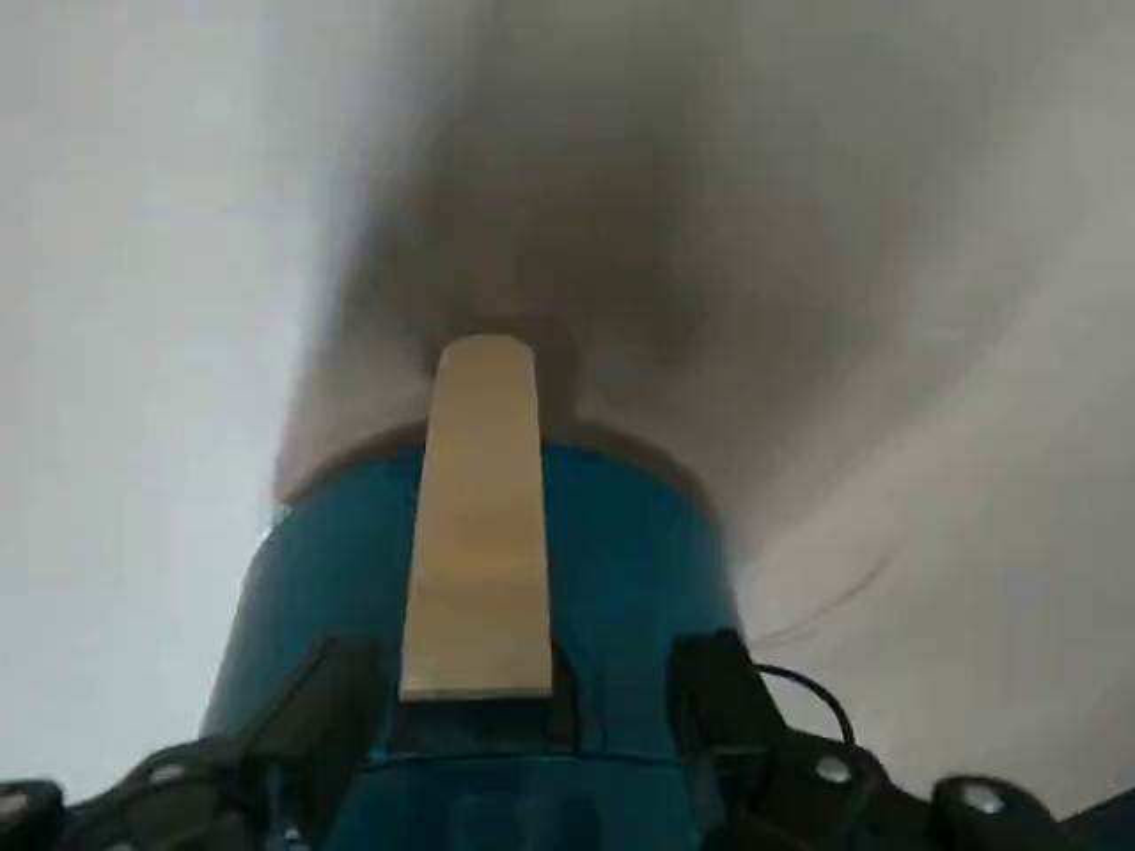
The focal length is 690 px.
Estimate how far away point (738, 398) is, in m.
0.278
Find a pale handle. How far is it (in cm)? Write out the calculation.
Location: (476, 522)
Edge pixels: (415, 518), (545, 518)
Apparent size = 545 - 415 = 130 px
Real size ≈ 3.4 cm
Depth = focal length * real size / apparent size = 690 * 3.4 / 130 = 18.0 cm
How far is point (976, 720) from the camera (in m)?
0.517
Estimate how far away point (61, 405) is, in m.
0.256
